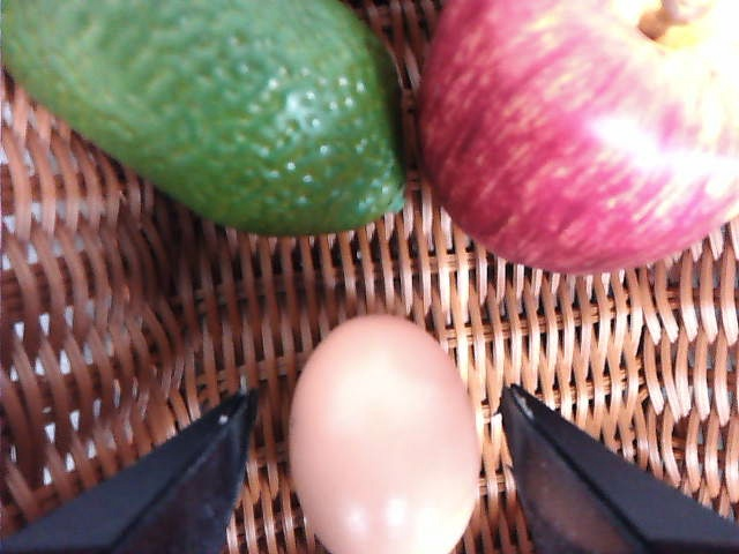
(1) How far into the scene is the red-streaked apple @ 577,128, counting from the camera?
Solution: about 2.9 inches
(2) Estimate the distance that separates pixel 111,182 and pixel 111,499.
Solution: about 2.9 inches
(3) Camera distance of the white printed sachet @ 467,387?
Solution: I'd need a view that shows the white printed sachet, and this one doesn't.
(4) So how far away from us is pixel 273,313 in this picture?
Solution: about 5.4 inches
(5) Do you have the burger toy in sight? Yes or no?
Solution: no
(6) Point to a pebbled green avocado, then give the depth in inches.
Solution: 221,110, 3.3 inches
